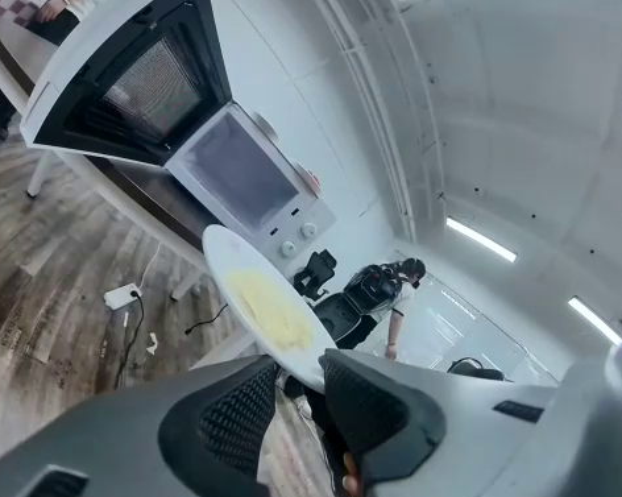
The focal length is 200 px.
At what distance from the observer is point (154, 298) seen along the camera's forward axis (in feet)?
3.231

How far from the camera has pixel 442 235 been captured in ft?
12.949

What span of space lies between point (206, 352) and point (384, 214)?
12.120 feet

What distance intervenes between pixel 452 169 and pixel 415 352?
330.3cm

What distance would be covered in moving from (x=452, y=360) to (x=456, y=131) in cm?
375.0

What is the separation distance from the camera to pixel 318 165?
2.714 meters

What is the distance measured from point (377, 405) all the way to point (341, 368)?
28mm

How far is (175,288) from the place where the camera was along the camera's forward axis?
1.226 m

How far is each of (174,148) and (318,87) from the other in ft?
8.433

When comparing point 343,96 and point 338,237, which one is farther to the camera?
point 338,237

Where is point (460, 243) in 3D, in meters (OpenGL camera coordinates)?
(3.184, 0.121, -3.696)

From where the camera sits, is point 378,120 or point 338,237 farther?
point 338,237

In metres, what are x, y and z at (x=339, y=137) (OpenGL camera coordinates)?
(0.411, 1.582, -2.625)

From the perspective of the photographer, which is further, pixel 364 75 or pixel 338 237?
pixel 338 237

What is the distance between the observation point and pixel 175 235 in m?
0.331

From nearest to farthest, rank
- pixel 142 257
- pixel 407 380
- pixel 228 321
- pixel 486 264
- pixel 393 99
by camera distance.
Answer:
pixel 407 380 < pixel 142 257 < pixel 228 321 < pixel 393 99 < pixel 486 264

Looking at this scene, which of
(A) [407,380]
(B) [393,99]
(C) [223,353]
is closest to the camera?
(A) [407,380]

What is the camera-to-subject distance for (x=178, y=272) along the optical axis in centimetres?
137.5

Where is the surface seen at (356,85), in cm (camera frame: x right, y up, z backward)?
(57.9, 203.3, -205.1)

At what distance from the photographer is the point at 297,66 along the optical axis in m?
1.892

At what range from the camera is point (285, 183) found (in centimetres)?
53.7

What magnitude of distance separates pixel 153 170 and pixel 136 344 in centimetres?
82.9

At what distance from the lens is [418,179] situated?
322.6 centimetres
